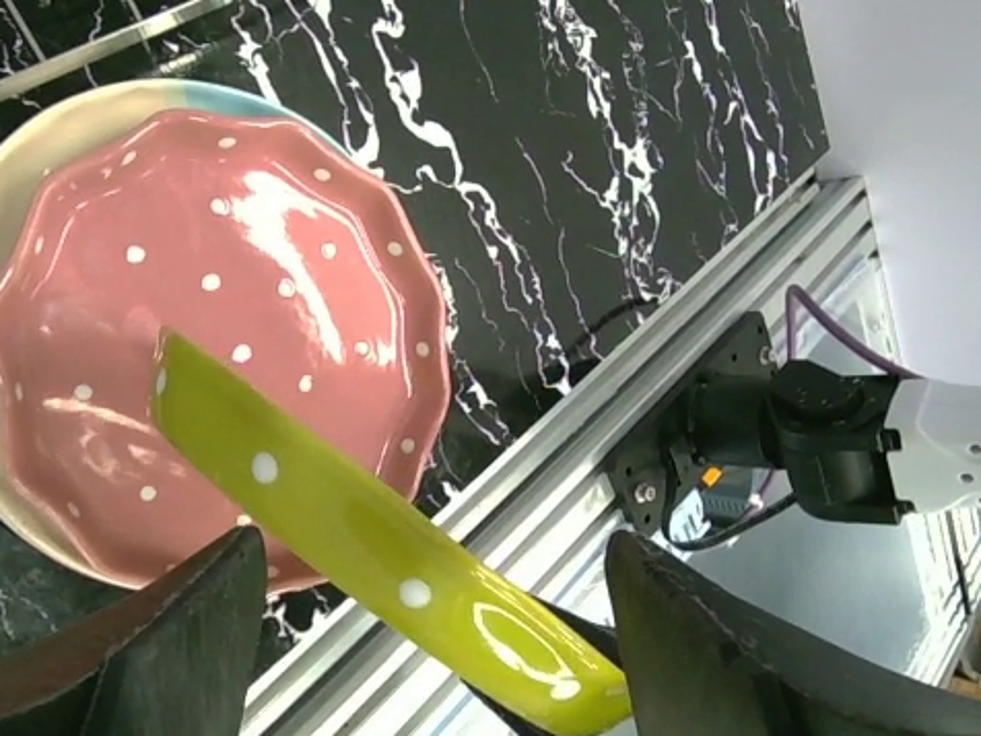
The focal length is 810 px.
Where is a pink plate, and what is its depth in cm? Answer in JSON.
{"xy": [235, 233], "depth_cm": 32.6}
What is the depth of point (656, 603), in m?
0.106
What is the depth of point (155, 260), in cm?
30.7
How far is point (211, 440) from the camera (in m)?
0.204
